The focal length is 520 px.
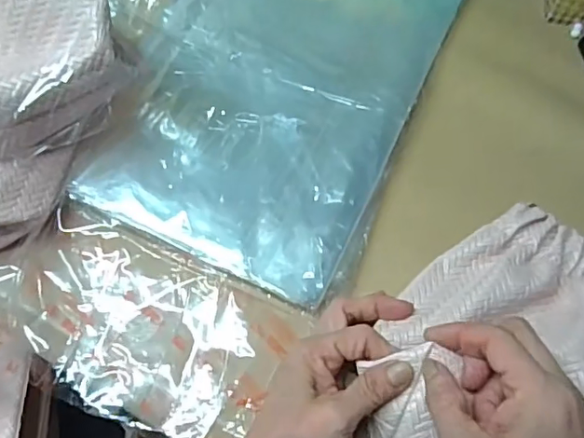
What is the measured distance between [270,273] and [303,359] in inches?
3.34

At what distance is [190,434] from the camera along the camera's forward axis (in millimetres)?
365

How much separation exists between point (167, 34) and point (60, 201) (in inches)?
7.96

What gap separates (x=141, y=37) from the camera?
49.6 cm

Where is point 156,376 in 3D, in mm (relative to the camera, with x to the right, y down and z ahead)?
(-98, 113, 381)

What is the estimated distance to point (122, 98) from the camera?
1.522ft

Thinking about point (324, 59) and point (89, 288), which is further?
point (324, 59)

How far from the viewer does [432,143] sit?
0.482 metres

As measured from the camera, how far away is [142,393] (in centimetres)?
37.6

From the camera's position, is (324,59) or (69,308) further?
(324,59)

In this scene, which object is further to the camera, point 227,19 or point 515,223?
point 227,19

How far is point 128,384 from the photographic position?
1.241ft

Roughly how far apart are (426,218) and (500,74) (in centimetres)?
18.4

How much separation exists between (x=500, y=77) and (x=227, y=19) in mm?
281

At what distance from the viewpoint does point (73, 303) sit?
1.298 ft

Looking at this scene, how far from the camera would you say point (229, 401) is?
0.378m

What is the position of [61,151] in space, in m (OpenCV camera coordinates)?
(-0.191, -0.056, 0.418)

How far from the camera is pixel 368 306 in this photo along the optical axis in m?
0.377

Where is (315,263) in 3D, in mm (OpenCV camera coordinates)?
(17, 34, 413)

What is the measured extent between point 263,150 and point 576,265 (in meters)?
0.259

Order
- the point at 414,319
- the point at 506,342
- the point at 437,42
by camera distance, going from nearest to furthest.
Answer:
1. the point at 506,342
2. the point at 414,319
3. the point at 437,42

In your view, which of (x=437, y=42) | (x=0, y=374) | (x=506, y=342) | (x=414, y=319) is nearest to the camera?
(x=506, y=342)

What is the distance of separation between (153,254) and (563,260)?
0.312m
